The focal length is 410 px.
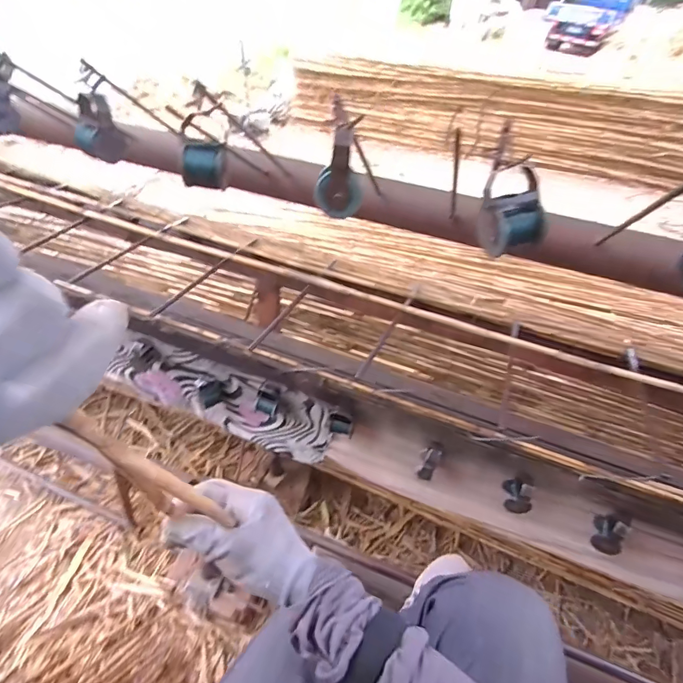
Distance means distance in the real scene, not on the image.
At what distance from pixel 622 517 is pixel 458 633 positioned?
1.539 ft

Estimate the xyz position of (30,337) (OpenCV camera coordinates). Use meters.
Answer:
(-0.093, -0.001, 0.123)

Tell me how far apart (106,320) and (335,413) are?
0.67 metres

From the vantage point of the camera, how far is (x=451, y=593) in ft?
1.59

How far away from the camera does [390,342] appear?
993 millimetres

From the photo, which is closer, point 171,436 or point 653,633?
point 653,633

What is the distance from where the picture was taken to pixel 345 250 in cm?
271.4

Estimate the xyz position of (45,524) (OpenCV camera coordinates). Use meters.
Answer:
(-0.955, 0.589, 1.332)

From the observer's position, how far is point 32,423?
132mm

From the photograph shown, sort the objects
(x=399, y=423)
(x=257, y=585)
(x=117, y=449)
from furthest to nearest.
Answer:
(x=399, y=423)
(x=257, y=585)
(x=117, y=449)

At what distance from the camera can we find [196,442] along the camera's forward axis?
1.56 m

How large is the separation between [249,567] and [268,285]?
25.25 inches

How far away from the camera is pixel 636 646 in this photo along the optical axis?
1197 millimetres

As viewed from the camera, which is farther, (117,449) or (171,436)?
(171,436)

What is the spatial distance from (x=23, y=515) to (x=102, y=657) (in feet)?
2.02

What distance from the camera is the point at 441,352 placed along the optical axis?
0.96 metres

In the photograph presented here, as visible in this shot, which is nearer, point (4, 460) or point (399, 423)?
point (399, 423)

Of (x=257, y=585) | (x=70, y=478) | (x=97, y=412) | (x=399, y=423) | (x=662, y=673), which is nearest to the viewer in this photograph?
(x=257, y=585)

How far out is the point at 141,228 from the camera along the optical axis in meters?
0.93

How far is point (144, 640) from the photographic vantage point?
106.6cm

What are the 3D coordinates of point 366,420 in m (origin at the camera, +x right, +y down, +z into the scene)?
(0.051, 0.155, 0.811)

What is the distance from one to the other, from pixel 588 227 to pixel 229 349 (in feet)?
2.16

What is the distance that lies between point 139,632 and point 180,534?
3.439 ft
